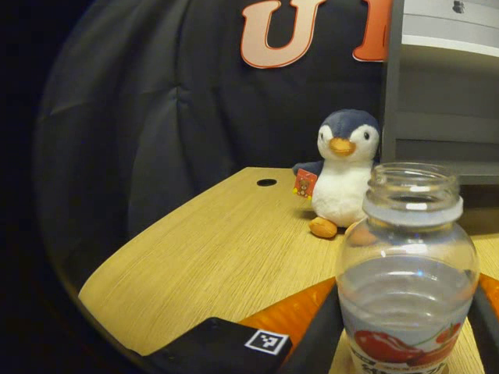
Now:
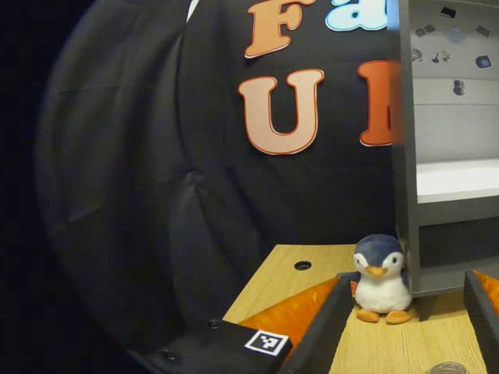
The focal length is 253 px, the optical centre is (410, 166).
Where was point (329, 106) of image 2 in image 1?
[327, 25]
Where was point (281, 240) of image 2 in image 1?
[252, 163]
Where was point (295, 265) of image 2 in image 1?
[258, 182]
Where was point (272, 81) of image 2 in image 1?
[276, 3]
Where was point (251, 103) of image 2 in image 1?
[251, 23]
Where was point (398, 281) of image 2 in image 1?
[368, 170]
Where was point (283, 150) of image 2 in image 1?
[273, 63]
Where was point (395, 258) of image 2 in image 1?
[368, 133]
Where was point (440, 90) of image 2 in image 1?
[439, 6]
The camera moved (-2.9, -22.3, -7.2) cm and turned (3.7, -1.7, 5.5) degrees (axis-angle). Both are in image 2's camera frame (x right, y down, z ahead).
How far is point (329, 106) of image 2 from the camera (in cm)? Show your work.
In image 1: (327, 25)
Lens distortion: too large to triangulate
Depth: about 77.2 cm
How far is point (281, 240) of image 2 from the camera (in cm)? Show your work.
In image 1: (252, 163)
Lens distortion: too large to triangulate
Depth: about 86.1 cm
